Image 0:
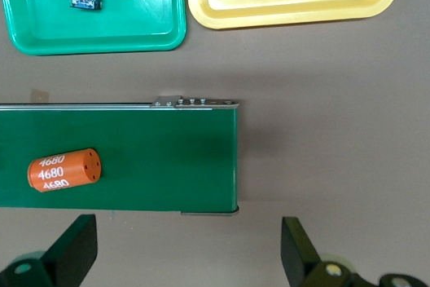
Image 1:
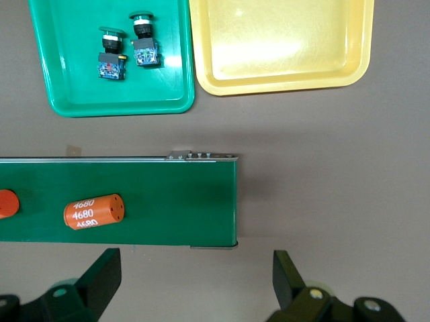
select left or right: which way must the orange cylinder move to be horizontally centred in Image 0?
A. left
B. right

B.

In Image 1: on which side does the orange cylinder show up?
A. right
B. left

B.

